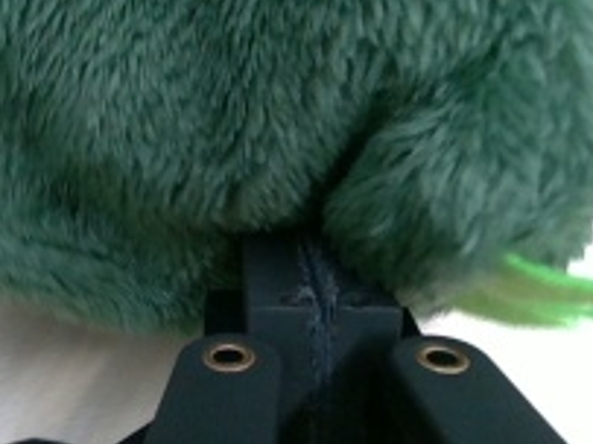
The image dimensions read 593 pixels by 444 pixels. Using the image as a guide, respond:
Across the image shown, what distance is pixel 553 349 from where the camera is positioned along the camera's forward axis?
12.9 cm

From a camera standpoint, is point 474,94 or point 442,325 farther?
point 442,325

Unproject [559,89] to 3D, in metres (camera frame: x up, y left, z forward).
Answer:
(0.015, -0.029, 0.074)

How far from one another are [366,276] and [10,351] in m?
0.07

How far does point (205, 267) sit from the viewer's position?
0.288 feet

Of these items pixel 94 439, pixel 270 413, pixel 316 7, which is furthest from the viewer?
pixel 94 439

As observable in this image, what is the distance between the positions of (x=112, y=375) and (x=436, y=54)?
3.05 inches

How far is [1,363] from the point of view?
0.355 ft

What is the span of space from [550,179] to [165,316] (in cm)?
5.3

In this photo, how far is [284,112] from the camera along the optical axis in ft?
0.29

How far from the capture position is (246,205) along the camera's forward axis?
8.1 cm

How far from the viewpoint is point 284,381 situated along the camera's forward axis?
0.08 m

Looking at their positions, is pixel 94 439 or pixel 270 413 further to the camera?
pixel 94 439

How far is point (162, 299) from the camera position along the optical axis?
0.09 meters

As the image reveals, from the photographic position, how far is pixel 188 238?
0.275ft

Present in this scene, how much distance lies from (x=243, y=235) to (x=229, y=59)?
24mm

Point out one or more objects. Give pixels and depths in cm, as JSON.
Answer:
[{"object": "toy", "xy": [176, 54], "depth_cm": 8.5}]

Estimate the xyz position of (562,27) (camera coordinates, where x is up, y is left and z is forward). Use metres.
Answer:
(0.022, -0.029, 0.073)
